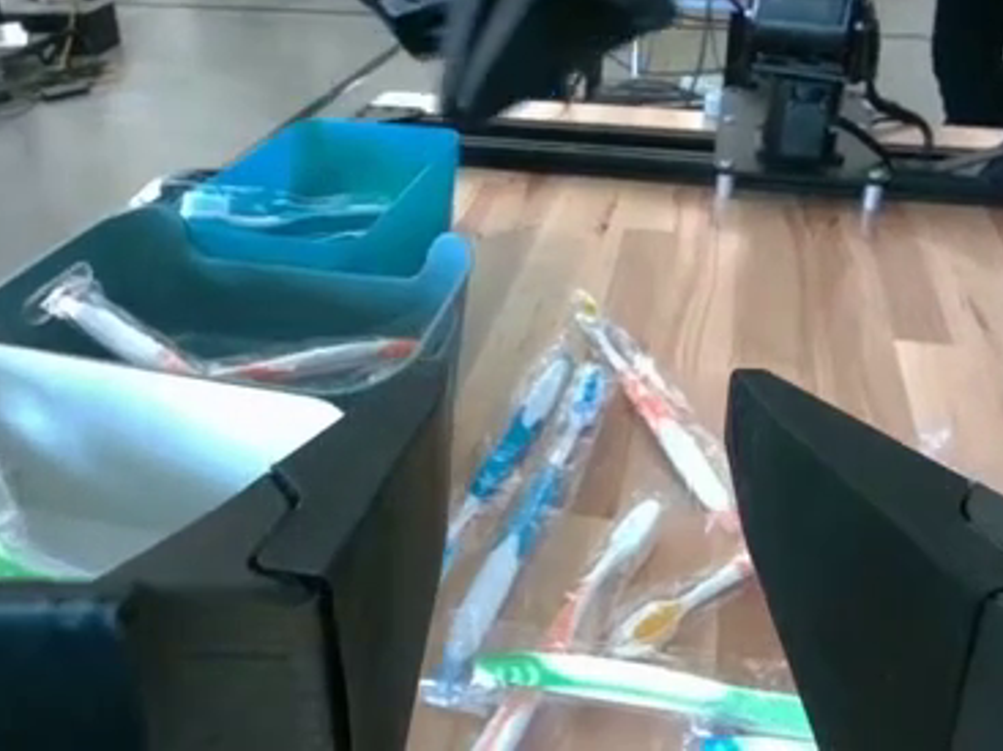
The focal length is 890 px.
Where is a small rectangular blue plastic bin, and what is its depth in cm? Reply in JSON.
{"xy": [329, 159], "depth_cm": 62.9}
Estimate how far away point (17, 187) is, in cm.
291.6
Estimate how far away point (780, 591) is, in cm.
9.0
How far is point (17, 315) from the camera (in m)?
0.400
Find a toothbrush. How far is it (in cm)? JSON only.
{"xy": [542, 394], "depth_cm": 44.4}
